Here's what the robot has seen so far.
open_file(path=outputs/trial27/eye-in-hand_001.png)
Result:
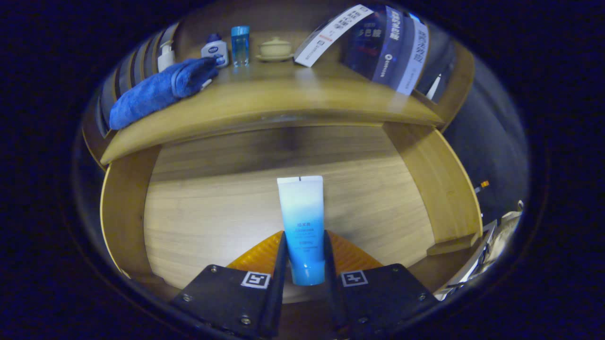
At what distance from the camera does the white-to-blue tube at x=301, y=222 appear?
12.3 cm

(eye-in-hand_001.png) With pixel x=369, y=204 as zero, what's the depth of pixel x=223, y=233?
-3.7 cm

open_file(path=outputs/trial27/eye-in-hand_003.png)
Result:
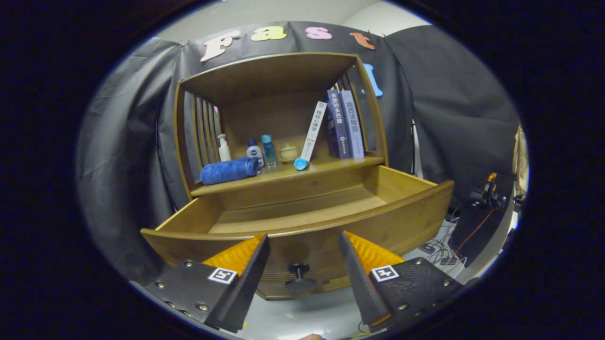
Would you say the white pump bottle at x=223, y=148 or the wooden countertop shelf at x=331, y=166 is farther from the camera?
The white pump bottle

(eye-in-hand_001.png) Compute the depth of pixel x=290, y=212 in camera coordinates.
12.3 cm

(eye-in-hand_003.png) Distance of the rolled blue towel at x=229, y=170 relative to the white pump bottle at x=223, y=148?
22.3 cm

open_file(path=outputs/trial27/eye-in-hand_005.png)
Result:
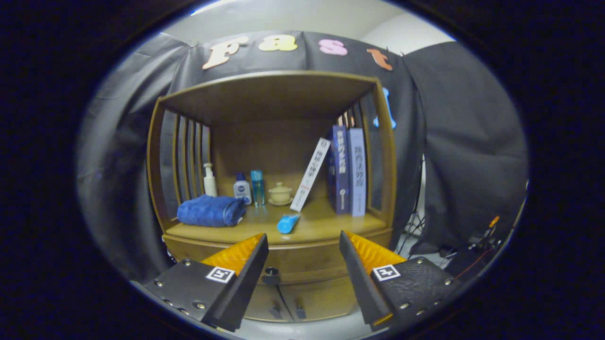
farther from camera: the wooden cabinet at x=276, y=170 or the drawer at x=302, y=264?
The wooden cabinet

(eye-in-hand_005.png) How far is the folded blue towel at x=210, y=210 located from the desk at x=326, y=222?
28.6 cm

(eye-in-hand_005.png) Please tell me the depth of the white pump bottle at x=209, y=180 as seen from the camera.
47.7 cm

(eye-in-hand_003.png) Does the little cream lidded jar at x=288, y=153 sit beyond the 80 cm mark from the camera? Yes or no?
No

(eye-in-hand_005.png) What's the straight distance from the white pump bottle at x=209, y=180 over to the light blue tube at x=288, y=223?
36.4 cm

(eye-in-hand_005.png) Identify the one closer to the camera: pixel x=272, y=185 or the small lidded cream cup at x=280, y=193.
The small lidded cream cup at x=280, y=193

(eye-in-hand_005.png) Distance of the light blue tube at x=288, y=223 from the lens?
30.5 cm

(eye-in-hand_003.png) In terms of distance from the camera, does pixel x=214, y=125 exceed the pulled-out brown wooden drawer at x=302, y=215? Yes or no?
Yes

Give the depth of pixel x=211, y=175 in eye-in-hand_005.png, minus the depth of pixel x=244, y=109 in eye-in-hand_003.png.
-12.4 cm

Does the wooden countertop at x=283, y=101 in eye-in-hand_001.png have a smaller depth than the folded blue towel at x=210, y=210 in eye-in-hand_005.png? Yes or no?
Yes

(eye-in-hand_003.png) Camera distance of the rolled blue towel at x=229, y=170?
38.8 cm

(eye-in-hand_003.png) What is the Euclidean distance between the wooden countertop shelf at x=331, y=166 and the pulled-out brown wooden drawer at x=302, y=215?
16.2 cm

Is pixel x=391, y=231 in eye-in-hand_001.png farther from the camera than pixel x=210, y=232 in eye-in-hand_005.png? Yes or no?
No

